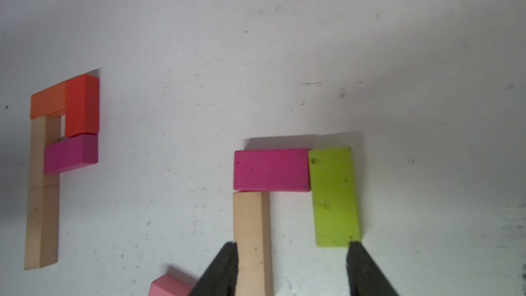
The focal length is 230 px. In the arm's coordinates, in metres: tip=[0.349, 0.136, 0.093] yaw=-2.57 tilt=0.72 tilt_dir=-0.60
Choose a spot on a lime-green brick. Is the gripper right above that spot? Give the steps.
Lime-green brick: at (336, 197)
Spot straight below the gripper: (326, 221)
Error right in the picture ≈ 0.007 m
Error up in the picture ≈ 0.015 m
Picture right, in the arm's axes = (cos(yaw), sin(yaw)) = (cos(-2.57), sin(-2.57)) = (-0.841, -0.541)
Picture up, in the arm's axes = (-sin(yaw), cos(yaw)) = (0.541, -0.841)
Move = error right × picture right + error up × picture up = 0.007 × (-0.841, -0.541) + 0.015 × (0.541, -0.841) = (0.002, -0.016) m
New position = tip + move = (0.349, 0.136) + (0.002, -0.016) = (0.351, 0.120) m
Length of the move = √(0.002² + (-0.016)²) = 0.016 m
Lined up (within 0.02 m)? 0.016 < 0.02, so yes
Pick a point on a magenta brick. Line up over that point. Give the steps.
Magenta brick: at (270, 169)
Spot straight below the gripper: (326, 221)
Error right in the picture ≈ -0.040 m
Error up in the picture ≈ 0.032 m
Picture right, in the arm's axes = (cos(yaw), sin(yaw)) = (cos(-2.57), sin(-2.57)) = (-0.841, -0.541)
Picture up, in the arm's axes = (-sin(yaw), cos(yaw)) = (0.541, -0.841)
Move = error right × picture right + error up × picture up = -0.040 × (-0.841, -0.541) + 0.032 × (0.541, -0.841) = (0.051, -0.005) m
New position = tip + move = (0.349, 0.136) + (0.051, -0.005) = (0.400, 0.131) m
Length of the move = √(0.051² + (-0.005)²) = 0.051 m
Lined up already (within 0.02 m)? 0.051 ≥ 0.02, so no
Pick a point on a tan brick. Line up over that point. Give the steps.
Tan brick: at (253, 251)
Spot straight below the gripper: (326, 221)
Error right in the picture ≈ -0.054 m
Error up in the picture ≈ -0.023 m
Picture right, in the arm's axes = (cos(yaw), sin(yaw)) = (cos(-2.57), sin(-2.57)) = (-0.841, -0.541)
Picture up, in the arm's axes = (-sin(yaw), cos(yaw)) = (0.541, -0.841)
Move = error right × picture right + error up × picture up = -0.054 × (-0.841, -0.541) + (-0.023) × (0.541, -0.841) = (0.033, 0.049) m
New position = tip + move = (0.349, 0.136) + (0.033, 0.049) = (0.382, 0.185) m
Length of the move = √(0.033² + 0.049²) = 0.059 m
Lined up already (within 0.02 m)? 0.059 ≥ 0.02, so no
